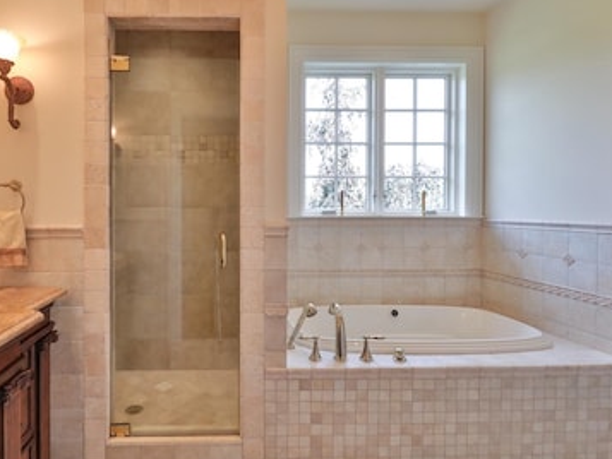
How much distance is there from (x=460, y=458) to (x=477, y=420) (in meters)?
0.20

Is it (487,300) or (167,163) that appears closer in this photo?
(167,163)

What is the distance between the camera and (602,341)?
255 cm

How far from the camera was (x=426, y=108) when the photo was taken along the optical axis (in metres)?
3.44

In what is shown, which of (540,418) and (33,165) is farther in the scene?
(540,418)

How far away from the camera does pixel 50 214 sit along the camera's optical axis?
1.79 m

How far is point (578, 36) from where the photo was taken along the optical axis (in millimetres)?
2647

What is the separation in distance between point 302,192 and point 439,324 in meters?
1.35

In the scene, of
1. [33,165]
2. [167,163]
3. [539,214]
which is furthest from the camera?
[539,214]

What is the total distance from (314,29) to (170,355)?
2453 mm

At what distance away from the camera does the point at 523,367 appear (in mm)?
2249

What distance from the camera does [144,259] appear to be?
2.22 meters

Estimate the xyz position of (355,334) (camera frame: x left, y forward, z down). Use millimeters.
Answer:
(-303, 3129, 729)

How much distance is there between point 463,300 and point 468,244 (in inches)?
16.5

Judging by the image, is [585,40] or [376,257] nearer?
[585,40]

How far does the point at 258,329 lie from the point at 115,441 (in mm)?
855

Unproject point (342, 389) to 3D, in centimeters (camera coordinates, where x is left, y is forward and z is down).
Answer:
(-14, 208, 74)

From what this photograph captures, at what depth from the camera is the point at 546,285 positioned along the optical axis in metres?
2.94

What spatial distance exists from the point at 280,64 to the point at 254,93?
181mm

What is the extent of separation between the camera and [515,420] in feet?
7.45

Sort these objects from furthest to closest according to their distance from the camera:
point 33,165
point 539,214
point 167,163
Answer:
point 539,214 → point 167,163 → point 33,165

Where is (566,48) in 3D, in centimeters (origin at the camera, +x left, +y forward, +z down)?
(-144, 273, -104)

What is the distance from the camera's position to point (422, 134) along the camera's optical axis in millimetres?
3447
